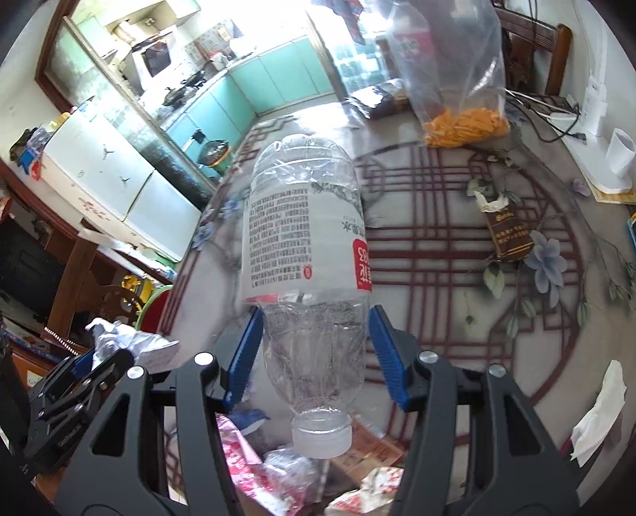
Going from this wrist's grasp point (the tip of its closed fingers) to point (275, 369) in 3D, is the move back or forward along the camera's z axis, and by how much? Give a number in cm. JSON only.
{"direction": "back", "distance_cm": 2.2}

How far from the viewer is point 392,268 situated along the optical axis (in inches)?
10.78

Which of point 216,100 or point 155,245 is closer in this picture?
point 155,245

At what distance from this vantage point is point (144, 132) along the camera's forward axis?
1.330m

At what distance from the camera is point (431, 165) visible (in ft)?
1.066

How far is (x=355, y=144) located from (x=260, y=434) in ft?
1.564

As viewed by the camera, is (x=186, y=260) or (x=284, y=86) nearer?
(x=186, y=260)

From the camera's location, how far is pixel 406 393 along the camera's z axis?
0.063 metres

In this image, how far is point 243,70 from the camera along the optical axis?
2040 mm

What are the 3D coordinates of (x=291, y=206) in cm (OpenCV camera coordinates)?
(-1.1, -1.9, 10.7)

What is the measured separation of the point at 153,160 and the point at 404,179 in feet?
6.705

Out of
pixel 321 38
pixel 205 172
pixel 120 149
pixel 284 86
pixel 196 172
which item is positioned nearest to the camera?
pixel 321 38

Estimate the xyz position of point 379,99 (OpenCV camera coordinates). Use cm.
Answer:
(12.4, -29.9, 41.3)

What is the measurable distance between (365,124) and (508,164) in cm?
28.3

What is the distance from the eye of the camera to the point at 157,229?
1537 millimetres

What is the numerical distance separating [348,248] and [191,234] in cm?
203.3

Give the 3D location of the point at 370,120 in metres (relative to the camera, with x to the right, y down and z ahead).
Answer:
(0.109, -0.261, 0.441)

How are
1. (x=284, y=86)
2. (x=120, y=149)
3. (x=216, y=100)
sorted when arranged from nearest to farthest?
(x=120, y=149)
(x=216, y=100)
(x=284, y=86)

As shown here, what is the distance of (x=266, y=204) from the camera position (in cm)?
11.1

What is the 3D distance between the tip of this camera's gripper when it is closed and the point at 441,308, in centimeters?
16.5

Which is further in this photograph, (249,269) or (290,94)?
(290,94)

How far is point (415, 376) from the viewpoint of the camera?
0.229 ft

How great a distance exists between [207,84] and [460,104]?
250.6 cm

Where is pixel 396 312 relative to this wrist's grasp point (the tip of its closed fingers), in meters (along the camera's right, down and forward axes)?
(0.085, 0.032, 0.117)

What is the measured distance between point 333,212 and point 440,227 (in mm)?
219

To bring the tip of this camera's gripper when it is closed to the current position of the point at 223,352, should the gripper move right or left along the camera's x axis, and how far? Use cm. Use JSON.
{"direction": "left", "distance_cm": 3.6}

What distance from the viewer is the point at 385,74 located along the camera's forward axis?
2.720 ft
